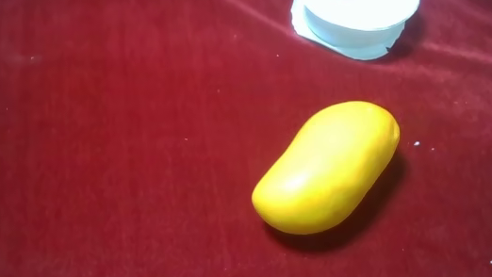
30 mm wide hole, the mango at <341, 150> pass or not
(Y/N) N
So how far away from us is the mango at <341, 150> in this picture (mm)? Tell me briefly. The mango at <341, 150> sits about 352 mm away.
